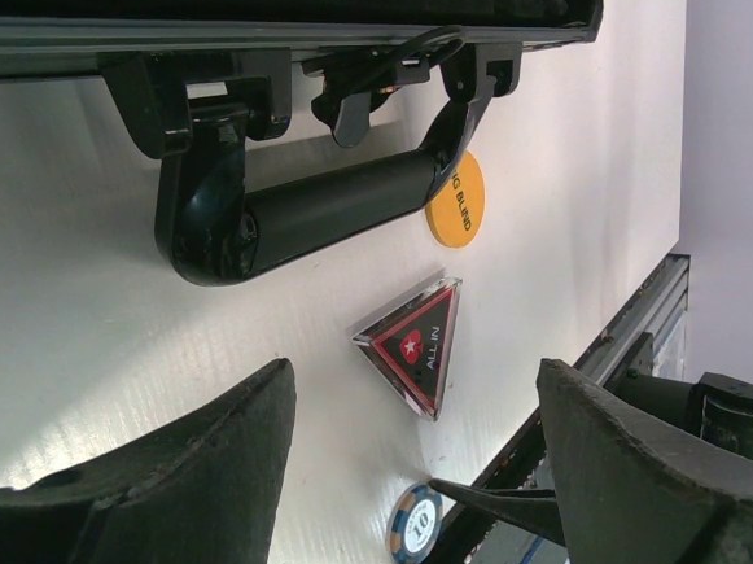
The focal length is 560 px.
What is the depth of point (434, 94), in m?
0.250
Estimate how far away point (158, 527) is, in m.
0.072
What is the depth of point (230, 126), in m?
0.125
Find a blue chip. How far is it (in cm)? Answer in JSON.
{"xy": [417, 510], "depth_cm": 27.1}
